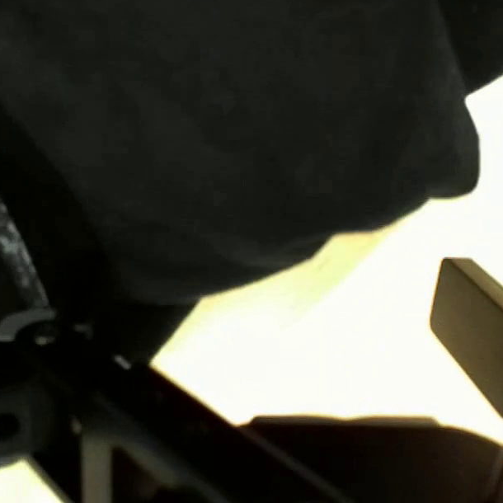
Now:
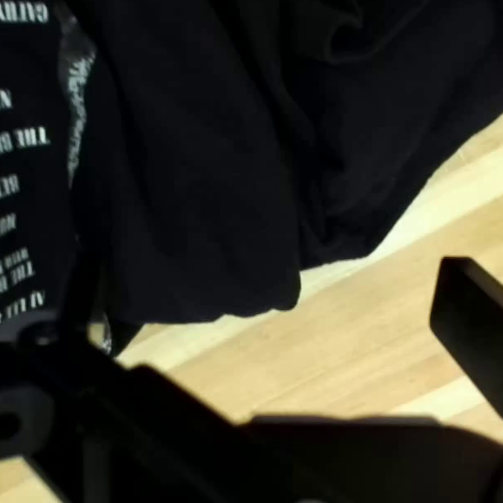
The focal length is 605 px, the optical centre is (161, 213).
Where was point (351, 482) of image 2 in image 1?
on the gripper
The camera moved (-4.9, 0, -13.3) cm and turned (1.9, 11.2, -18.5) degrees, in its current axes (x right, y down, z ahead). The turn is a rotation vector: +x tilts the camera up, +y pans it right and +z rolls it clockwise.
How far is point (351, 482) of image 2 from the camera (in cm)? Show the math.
Same point in image 1: it moves with the camera, so can't triangulate
Estimated depth ≈ 8.2 cm
